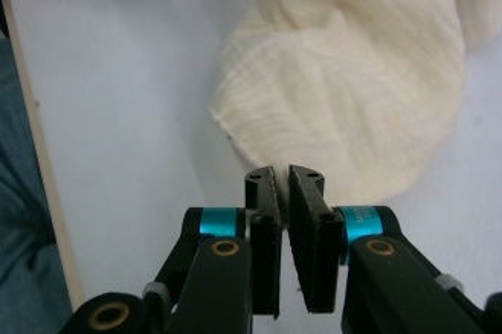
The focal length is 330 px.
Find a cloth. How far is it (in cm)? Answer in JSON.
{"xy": [336, 102], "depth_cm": 16.0}
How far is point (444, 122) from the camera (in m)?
0.175
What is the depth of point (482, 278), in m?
0.143
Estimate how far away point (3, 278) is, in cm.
24.3
